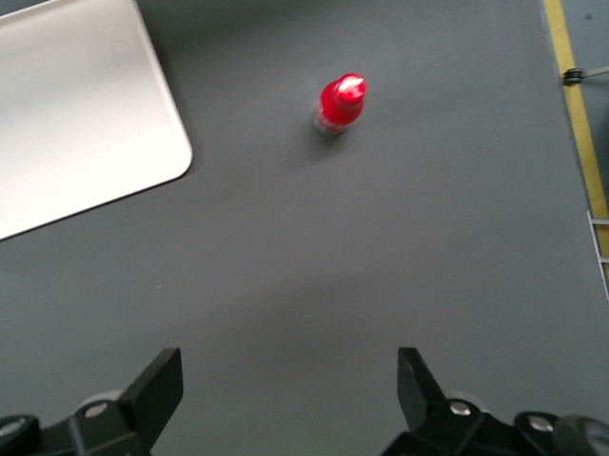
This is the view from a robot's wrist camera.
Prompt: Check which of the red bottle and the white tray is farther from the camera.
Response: The white tray

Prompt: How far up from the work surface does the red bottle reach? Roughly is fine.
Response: 0.18 meters

